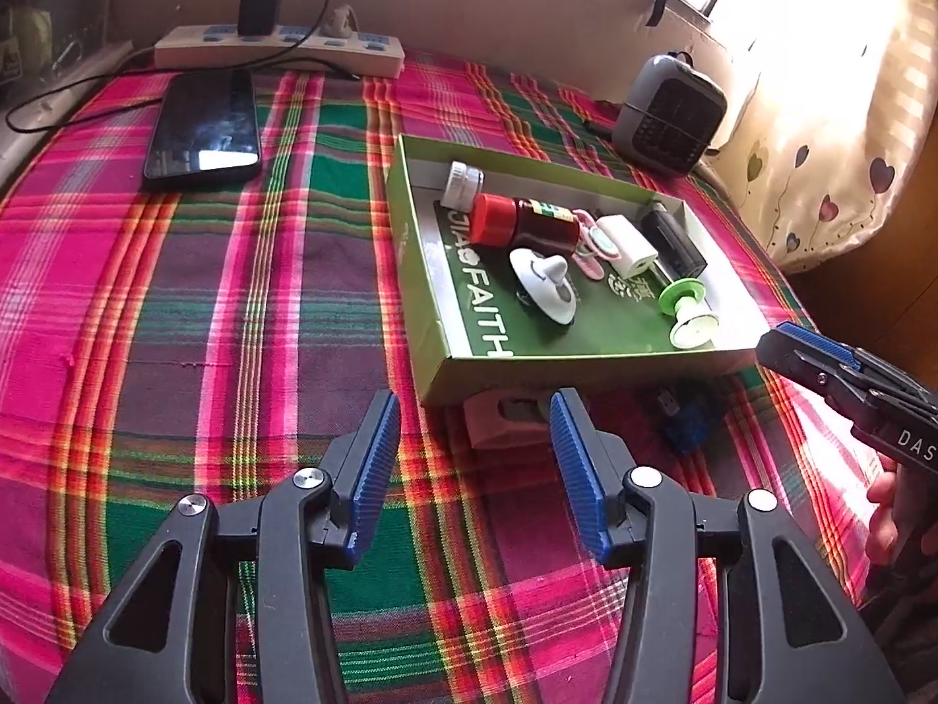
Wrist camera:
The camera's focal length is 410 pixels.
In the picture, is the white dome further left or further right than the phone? right
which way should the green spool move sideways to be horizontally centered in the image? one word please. left
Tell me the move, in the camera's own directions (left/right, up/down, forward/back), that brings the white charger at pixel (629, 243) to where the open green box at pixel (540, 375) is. left 76 millimetres, down 63 millimetres, back 99 millimetres
